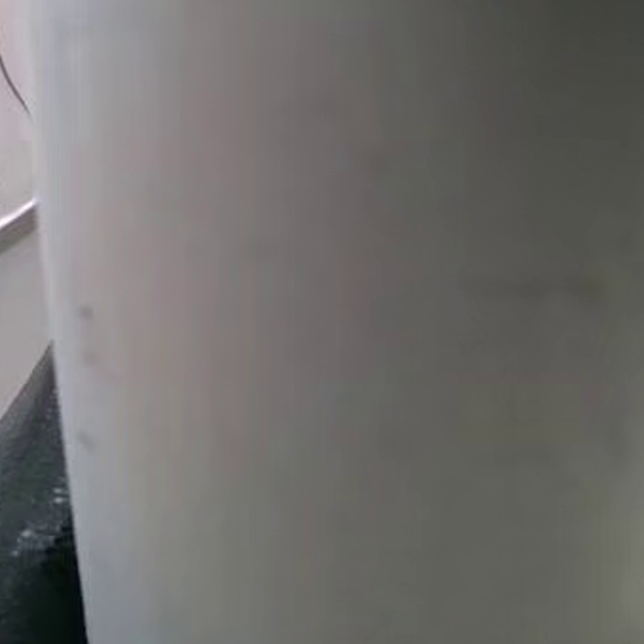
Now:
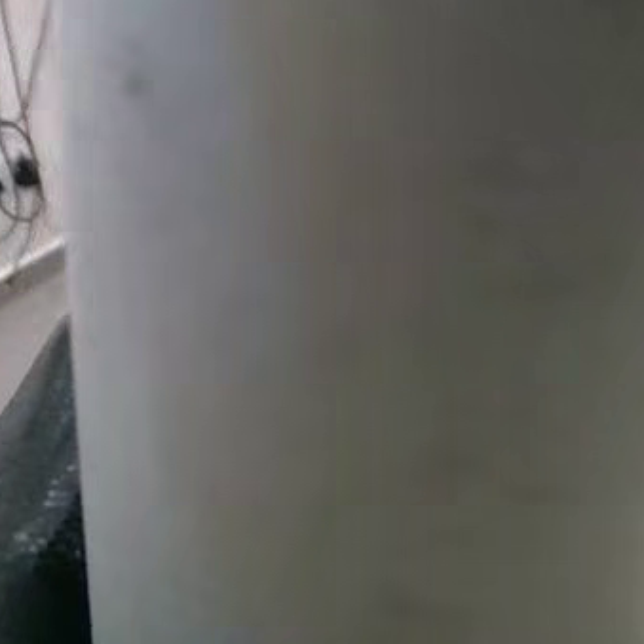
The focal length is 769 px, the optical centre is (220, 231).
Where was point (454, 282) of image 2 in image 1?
out of view
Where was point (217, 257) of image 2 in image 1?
out of view
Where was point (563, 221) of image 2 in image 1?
out of view
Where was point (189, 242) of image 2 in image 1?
out of view
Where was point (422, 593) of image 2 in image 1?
out of view
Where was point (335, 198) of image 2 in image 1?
out of view
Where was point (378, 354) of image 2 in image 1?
out of view
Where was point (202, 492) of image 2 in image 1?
out of view
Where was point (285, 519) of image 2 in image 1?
out of view
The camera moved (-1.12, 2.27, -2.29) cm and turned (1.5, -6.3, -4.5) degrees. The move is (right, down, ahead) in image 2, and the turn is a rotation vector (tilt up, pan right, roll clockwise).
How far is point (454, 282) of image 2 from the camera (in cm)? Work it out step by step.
Match in image 1: out of view, so can't triangulate
Depth: about 5.5 cm
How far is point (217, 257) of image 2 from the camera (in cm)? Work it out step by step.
Match in image 1: out of view, so can't triangulate
Depth: about 5.9 cm
